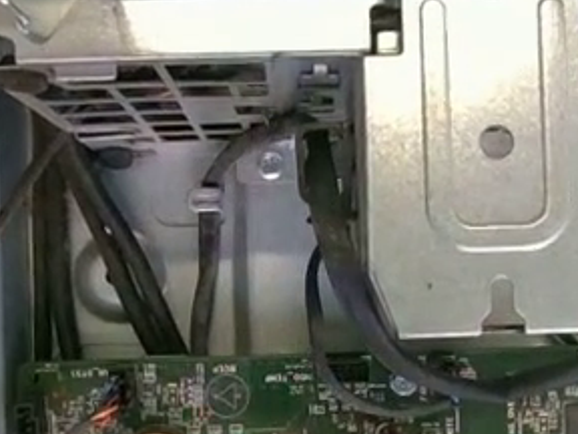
[request] How far off is the point at (x=494, y=99) from whoever took this picture?
[reply] 14.8 centimetres
[request] Please determine whether the point at (x=169, y=356) is closer to the camera than the point at (x=35, y=81).
[reply] Nope
[request] If you stretched a string from the point at (x=253, y=55) straight to the point at (x=494, y=99), how long would it be?
[reply] 4.5 centimetres
[request] What's the depth to the point at (x=105, y=284)?
[reply] 24.1 centimetres
